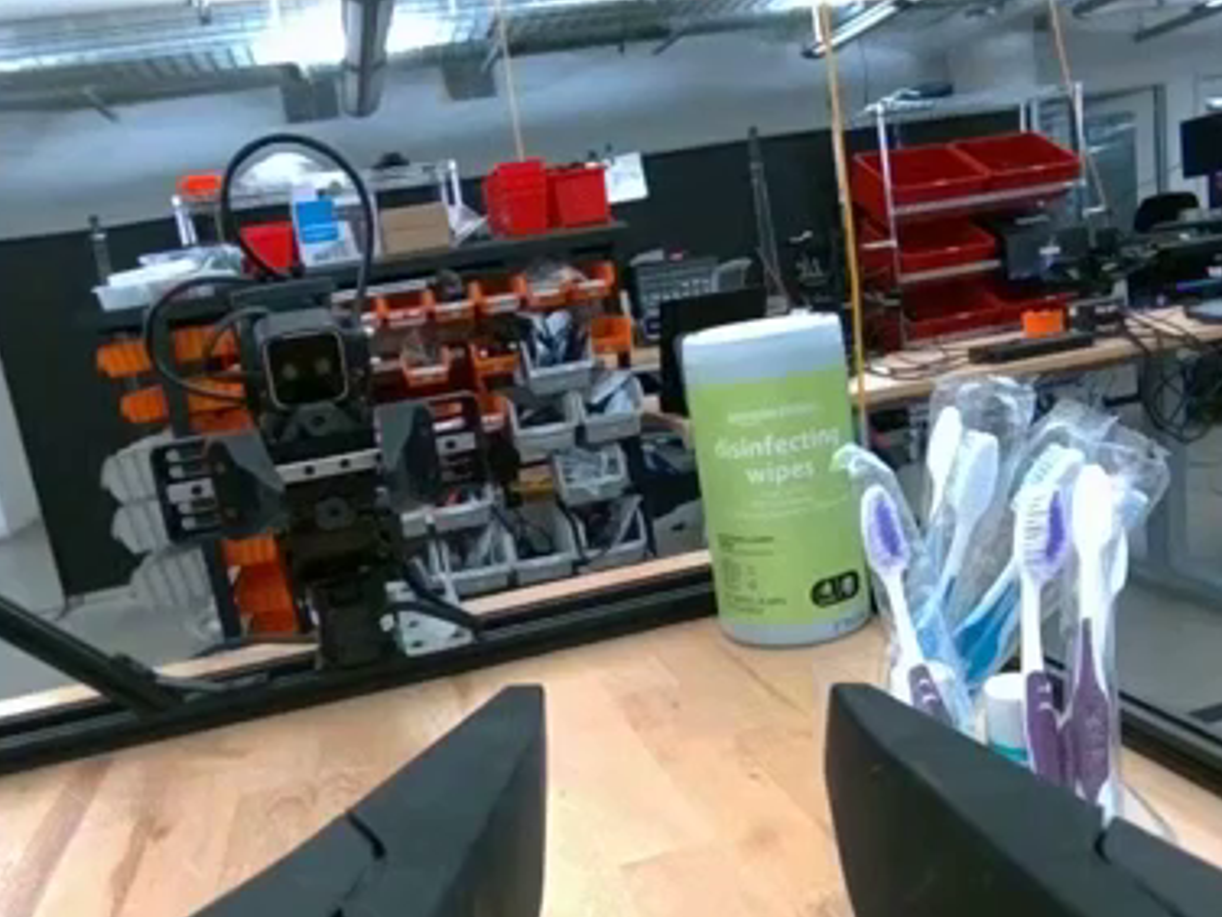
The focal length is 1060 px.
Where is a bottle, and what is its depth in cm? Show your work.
Location: (762, 365)
Edges: (757, 324), (805, 642)
Apparent size = √((805 − 757)² + (642 − 324)²) = 322 px
Actual size ≈ 21.2 cm
Depth = focal length × actual size / apparent size = 1060 × 21.2 / 322 = 69.8 cm
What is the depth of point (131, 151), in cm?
503.2
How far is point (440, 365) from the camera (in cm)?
234.3
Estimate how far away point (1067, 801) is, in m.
0.076
